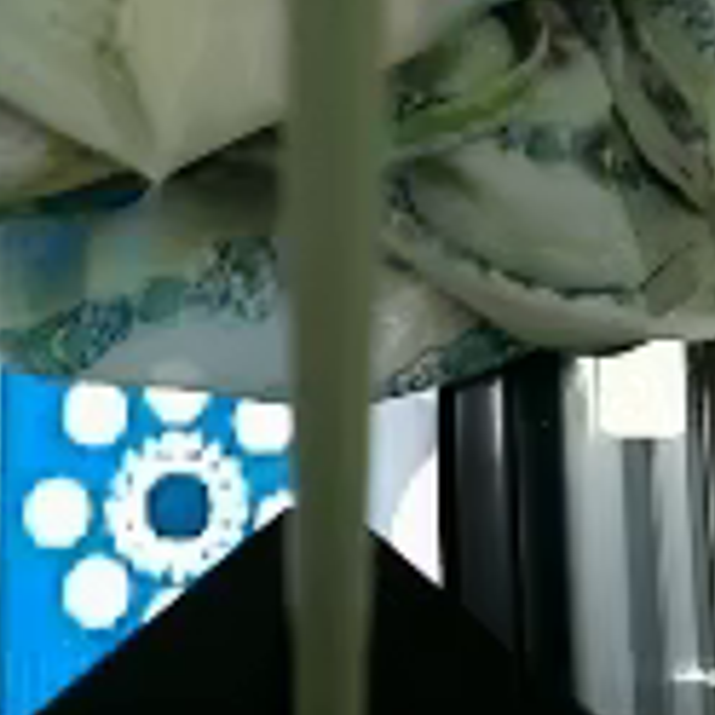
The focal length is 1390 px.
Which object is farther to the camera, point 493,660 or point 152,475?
point 152,475

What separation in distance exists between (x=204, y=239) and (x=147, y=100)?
4.4 centimetres

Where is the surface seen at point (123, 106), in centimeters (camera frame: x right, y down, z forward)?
(-4.0, -4.4, 23.8)

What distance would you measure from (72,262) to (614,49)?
0.451 ft

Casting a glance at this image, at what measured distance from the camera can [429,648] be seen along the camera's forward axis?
3.27 inches

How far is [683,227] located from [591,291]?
0.050 metres

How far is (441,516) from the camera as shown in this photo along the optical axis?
0.313 meters

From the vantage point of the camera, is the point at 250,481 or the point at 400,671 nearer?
the point at 400,671

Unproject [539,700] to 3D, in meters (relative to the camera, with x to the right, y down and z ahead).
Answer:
(0.010, 0.019, 0.077)

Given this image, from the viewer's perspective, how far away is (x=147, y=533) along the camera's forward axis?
29.7 cm

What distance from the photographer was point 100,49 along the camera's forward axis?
0.782 feet

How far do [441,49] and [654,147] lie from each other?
0.247 feet

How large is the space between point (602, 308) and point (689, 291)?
39 mm

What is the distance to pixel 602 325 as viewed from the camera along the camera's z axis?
0.289 m

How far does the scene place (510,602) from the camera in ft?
1.030

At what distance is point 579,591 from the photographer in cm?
31.9

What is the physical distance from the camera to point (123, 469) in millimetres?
297

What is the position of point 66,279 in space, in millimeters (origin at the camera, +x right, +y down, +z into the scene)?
(-57, -15, 270)

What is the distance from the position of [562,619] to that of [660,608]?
0.024 metres

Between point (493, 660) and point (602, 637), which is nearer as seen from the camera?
point (493, 660)

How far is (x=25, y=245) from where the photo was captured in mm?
269
